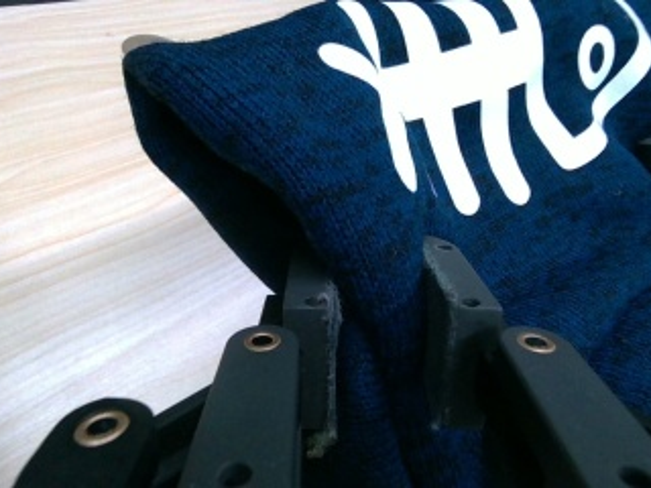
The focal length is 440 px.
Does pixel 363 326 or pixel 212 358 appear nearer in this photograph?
pixel 363 326

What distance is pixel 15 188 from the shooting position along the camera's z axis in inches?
10.56

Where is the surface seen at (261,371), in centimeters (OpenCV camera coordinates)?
(-0.9, 1.9, 6.4)

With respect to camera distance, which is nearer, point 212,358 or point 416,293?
point 416,293

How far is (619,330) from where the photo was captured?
5.29 inches

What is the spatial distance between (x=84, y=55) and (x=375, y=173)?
1.192ft

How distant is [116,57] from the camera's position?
365mm

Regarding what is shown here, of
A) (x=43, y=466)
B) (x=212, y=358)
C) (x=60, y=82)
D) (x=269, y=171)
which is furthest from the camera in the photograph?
(x=60, y=82)

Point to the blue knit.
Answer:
(515, 232)

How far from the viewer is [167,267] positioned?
0.876 ft

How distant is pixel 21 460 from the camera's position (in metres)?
0.193

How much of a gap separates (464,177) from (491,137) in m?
0.018

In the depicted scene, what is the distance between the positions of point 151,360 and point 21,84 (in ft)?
0.765

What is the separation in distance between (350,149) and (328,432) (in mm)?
52

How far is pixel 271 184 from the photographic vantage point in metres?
0.081

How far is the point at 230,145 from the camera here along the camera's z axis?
0.077 meters

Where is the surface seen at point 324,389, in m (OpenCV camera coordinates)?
(0.000, 0.026, 0.078)

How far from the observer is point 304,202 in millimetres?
81
